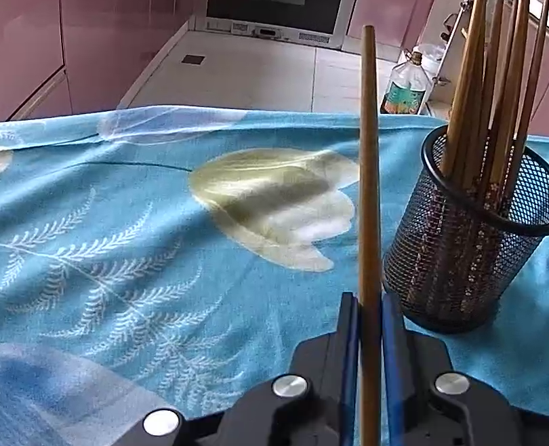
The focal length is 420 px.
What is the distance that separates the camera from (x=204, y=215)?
0.905 feet

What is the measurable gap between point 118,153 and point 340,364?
0.887 feet

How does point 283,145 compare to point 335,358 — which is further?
point 283,145

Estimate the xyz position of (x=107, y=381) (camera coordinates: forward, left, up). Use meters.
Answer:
(0.193, 0.089, -0.080)

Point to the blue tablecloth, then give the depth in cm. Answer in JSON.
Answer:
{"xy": [93, 276], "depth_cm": 23.3}

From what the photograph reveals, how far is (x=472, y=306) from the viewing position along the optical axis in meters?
0.216

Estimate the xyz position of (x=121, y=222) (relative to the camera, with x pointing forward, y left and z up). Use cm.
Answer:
(26.6, 10.3, -0.1)

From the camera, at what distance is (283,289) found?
247 mm

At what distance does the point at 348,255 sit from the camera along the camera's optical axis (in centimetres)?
27.0

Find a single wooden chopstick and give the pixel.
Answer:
(369,194)

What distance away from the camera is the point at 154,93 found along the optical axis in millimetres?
1710

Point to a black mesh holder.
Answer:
(476,249)

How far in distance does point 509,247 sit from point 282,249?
140mm

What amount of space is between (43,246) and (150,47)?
169.0 cm

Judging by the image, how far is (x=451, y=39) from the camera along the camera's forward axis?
1.487 metres

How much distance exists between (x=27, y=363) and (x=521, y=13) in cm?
35.1

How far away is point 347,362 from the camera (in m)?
0.087

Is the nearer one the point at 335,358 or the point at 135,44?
the point at 335,358

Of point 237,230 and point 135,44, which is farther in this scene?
point 135,44

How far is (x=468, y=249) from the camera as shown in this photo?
188mm
